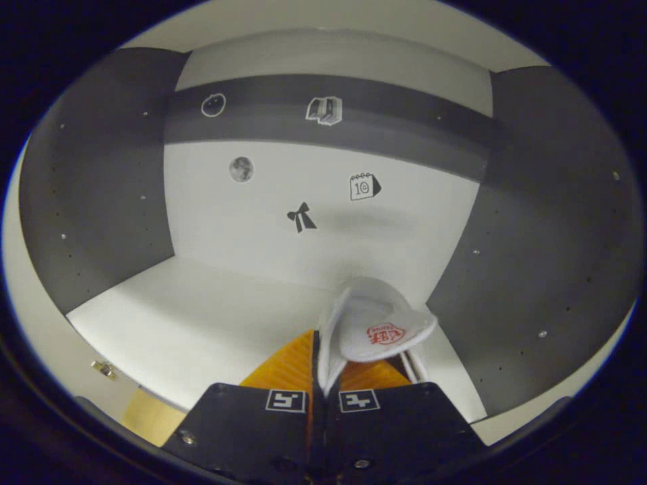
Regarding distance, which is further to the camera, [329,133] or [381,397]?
[329,133]

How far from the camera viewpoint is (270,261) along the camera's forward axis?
336 millimetres

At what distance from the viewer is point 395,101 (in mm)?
200

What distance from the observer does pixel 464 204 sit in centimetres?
24.7

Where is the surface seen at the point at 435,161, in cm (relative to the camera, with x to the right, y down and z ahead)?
(14.2, -11.7, 22.9)

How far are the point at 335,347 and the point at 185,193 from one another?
0.338 m

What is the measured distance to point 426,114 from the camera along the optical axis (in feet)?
0.659

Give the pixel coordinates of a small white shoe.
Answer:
(377,320)

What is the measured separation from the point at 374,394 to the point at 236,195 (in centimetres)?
30.6

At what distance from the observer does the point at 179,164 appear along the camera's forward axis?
0.270 meters

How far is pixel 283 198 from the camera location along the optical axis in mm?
283

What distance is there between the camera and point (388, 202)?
26.6 centimetres

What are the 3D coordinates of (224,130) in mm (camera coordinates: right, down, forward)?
(-139, -181, 242)

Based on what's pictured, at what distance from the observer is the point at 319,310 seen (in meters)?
0.286

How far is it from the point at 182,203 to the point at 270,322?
0.263 meters

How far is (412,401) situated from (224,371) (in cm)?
17.4

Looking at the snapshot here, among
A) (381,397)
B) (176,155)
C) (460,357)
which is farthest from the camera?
(176,155)

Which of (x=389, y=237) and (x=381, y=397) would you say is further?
(x=389, y=237)
